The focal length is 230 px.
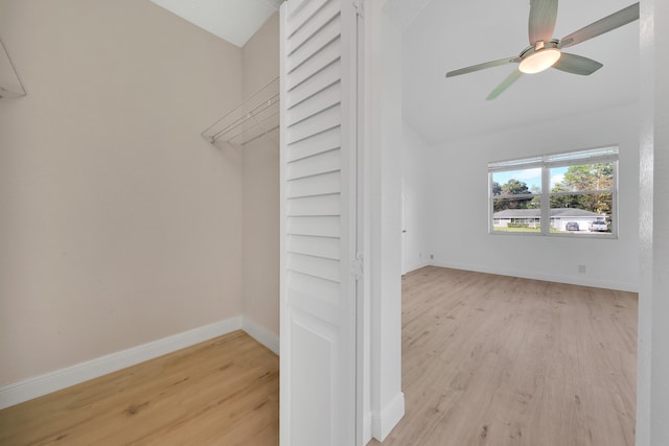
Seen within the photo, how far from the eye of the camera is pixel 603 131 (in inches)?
136

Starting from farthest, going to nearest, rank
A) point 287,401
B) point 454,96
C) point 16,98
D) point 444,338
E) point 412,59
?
point 454,96 → point 412,59 → point 444,338 → point 16,98 → point 287,401

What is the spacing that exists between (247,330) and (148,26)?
2.60 meters

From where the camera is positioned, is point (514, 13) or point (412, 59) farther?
point (412, 59)

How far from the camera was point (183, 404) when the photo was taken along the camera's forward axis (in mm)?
1358

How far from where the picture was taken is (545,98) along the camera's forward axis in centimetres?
332

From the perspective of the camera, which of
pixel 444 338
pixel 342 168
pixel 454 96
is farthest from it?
pixel 454 96

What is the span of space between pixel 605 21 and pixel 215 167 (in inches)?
111

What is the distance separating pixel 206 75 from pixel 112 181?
1159 millimetres

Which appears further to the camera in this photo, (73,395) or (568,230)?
(568,230)

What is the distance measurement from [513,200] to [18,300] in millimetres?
6081

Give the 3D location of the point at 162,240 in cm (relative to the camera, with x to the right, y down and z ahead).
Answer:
(-137, 14, 185)

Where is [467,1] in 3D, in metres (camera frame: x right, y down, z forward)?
(1.22, -2.03, 2.12)

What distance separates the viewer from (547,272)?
3885mm

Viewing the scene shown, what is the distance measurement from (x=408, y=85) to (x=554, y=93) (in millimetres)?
1983

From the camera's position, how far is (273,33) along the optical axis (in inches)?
73.5

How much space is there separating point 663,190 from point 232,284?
2.44 meters

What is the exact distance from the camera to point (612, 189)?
3432mm

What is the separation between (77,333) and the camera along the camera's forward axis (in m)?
1.53

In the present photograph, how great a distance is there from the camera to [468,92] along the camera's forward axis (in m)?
3.39

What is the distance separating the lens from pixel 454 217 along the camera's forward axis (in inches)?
191

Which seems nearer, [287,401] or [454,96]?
[287,401]

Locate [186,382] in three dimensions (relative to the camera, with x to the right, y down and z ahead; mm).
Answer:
(-975, 1054, 1528)
